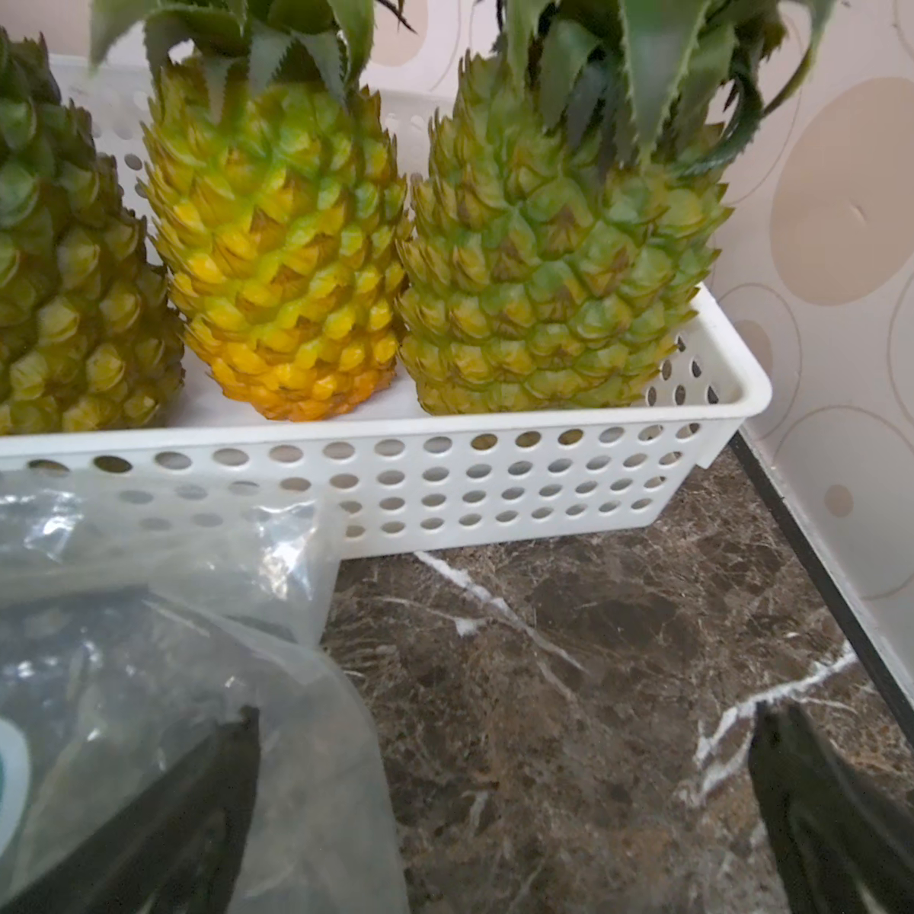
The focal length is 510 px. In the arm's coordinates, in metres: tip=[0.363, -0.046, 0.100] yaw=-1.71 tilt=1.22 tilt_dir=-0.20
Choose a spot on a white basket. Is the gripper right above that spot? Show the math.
White basket: pixel (434, 480)
Spot straight below the gripper: (463, 832)
Gap right in the picture ≈ -0.020 m
Gap up in the picture ≈ 0.080 m
Picture right, in the arm's axes = (cos(yaw), sin(yaw)) = (cos(-1.71), sin(-1.71)) = (-0.139, -0.990)
Picture up, in the arm's axes = (-sin(yaw), cos(yaw)) = (0.990, -0.139)
Move = gap right × picture right + gap up × picture up = -0.020 × (-0.139, -0.990) + 0.080 × (0.990, -0.139) = (0.082, 0.009) m
Goal = tip + move = (0.363, -0.046) + (0.082, 0.009) = (0.445, -0.037) m
Length of the move = √(0.082² + 0.009²) = 0.082 m
Lined up (within 0.02 m)? 0.082 ≥ 0.02, so no
